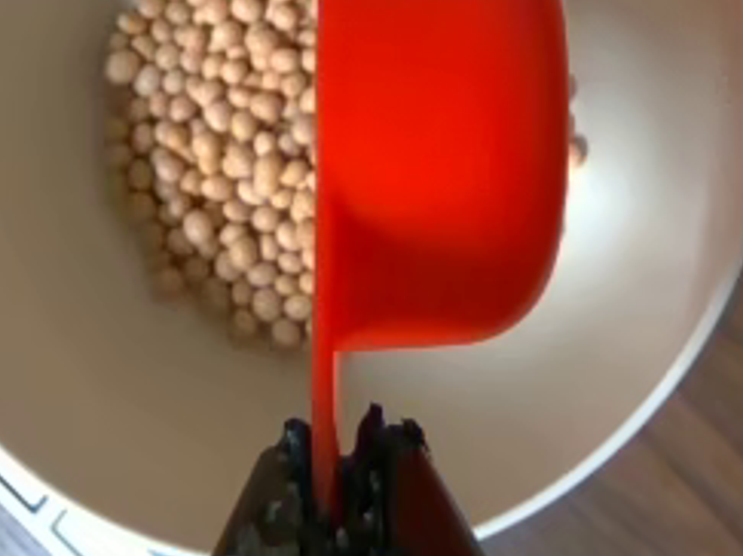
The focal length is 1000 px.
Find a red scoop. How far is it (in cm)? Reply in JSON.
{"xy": [438, 120], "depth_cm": 9.3}
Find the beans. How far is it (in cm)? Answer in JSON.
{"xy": [218, 142], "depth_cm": 23.2}
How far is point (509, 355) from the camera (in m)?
0.205
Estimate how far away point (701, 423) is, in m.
0.249
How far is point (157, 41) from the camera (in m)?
0.238
